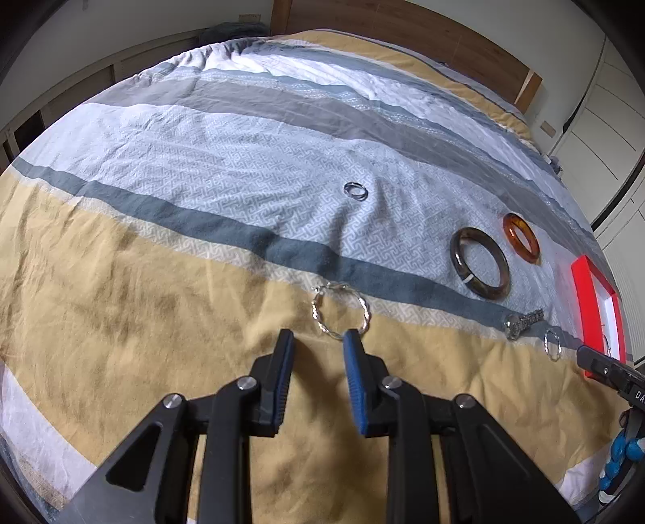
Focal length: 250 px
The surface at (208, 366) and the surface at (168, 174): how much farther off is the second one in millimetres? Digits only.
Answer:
67
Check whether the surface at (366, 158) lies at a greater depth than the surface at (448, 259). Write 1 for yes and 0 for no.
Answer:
1
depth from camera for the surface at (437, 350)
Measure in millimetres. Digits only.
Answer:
151
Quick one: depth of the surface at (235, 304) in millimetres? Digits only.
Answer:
137
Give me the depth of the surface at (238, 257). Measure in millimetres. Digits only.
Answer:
154
